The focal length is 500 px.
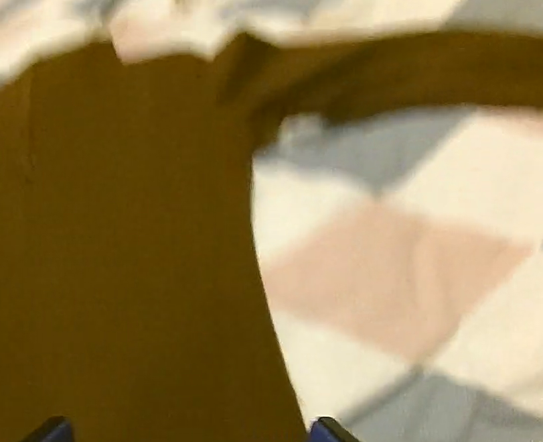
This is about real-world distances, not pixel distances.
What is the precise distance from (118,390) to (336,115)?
1.006 ft

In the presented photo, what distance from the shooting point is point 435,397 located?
0.314 meters

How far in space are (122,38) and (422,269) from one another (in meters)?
0.469

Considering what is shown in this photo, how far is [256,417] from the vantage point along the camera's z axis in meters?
0.310

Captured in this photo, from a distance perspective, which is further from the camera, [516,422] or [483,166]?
[483,166]

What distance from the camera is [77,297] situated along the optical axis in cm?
37.8

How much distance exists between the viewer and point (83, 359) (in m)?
0.344

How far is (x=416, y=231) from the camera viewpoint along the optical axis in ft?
1.254

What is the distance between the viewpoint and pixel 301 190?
420 millimetres

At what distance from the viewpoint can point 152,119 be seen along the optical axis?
0.488m

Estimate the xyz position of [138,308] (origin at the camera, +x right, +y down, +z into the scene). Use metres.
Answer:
(-0.101, 0.066, 0.365)

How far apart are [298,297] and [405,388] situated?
0.331ft

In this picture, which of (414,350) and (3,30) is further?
(3,30)

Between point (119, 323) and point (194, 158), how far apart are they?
0.167m

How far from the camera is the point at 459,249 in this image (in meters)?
0.363

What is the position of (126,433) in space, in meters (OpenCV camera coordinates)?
(-0.099, 0.145, 0.311)

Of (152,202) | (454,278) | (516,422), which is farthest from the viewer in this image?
(152,202)

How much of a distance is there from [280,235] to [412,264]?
0.343ft

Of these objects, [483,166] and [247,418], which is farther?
[483,166]

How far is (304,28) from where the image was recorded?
21.60 inches

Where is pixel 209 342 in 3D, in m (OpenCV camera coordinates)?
(-0.043, 0.085, 0.343)

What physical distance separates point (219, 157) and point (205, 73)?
123 millimetres

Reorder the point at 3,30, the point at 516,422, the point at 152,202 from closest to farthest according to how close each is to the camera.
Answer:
the point at 516,422 → the point at 152,202 → the point at 3,30
